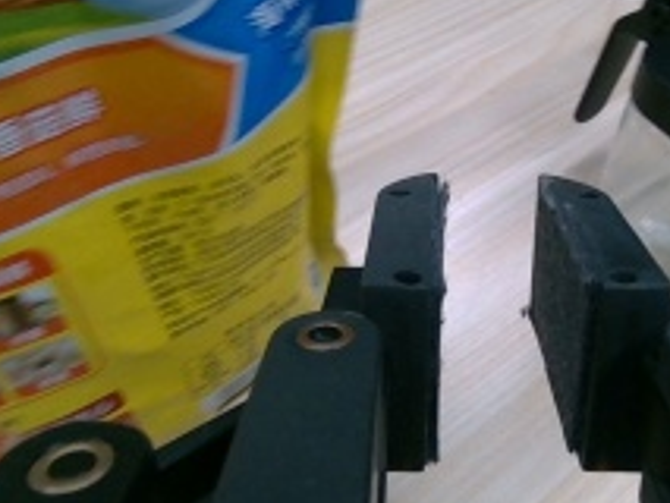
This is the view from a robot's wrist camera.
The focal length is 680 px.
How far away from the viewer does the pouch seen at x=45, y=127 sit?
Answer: 11.8 cm
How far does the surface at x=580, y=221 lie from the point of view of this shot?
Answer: 9.2 cm
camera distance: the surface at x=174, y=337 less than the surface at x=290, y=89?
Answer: nope
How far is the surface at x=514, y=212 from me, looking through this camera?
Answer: 25.9 cm
